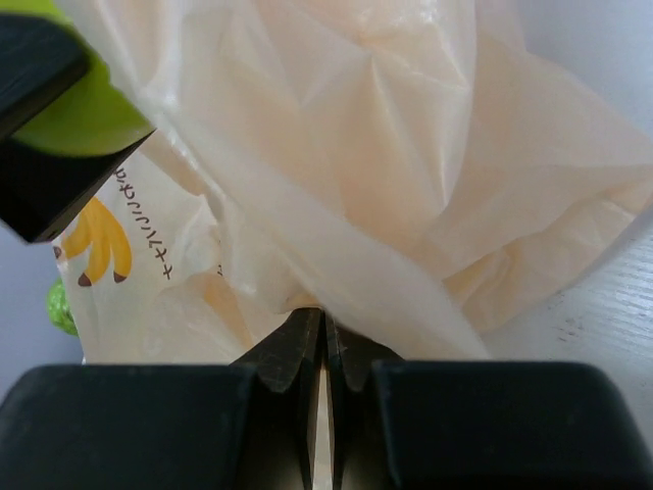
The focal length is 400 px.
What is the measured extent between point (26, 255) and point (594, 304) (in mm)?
619

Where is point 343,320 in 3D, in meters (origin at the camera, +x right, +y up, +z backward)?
(0.006, -0.021, -0.108)

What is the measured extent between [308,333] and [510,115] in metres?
0.12

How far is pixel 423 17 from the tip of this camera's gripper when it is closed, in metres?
0.12

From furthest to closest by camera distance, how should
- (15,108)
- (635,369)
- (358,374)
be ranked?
(635,369) → (15,108) → (358,374)

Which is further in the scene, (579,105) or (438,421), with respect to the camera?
(579,105)

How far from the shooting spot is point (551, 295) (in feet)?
0.48

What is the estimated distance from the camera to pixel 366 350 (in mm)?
87

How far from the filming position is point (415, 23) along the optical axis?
0.507 ft

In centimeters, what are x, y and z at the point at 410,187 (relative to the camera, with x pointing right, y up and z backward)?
(3.1, 2.0, -14.1)

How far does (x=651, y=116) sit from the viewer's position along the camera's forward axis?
0.433ft

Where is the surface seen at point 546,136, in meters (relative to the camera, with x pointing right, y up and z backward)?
(0.083, 0.040, -0.147)

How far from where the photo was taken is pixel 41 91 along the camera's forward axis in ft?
0.32

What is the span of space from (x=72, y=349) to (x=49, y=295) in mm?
251

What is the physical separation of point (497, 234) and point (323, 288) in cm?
7.2

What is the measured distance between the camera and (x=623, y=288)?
0.13 metres

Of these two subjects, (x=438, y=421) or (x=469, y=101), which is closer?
(x=438, y=421)

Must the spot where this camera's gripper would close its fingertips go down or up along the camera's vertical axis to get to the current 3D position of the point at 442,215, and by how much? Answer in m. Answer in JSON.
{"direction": "up", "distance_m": 0.031}

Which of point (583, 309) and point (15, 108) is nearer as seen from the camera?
point (15, 108)

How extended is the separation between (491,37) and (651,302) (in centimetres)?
10.9

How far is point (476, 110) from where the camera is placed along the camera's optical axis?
0.15 m

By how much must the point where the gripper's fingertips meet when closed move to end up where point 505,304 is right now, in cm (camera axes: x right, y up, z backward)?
(6.8, -0.2, -0.1)

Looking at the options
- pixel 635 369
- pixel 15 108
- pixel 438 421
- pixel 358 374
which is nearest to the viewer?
pixel 438 421

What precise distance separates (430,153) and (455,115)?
17mm

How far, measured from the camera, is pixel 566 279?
0.466ft

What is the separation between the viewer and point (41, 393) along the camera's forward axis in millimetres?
32

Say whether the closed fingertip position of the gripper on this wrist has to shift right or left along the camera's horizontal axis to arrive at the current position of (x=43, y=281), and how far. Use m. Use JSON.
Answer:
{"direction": "left", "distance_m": 0.381}
